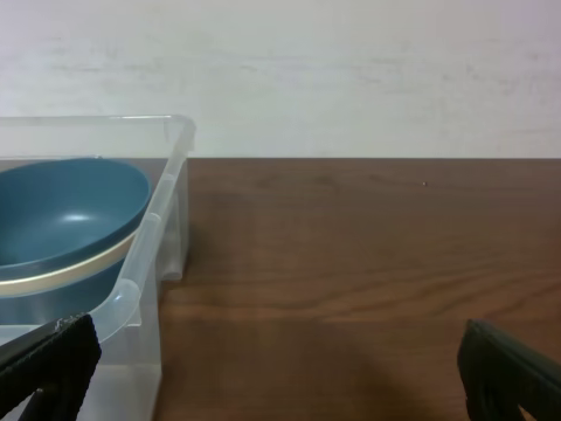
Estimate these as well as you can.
From the end effector fingertips to the container at (150,136) it is 0.320 m.
Relative to the end effector, the dark blue bowl at (37,216) falls on the left.
In the pointing direction, the distance still to close between the jaws and the dark blue bowl at (37,216) is 0.247 m.
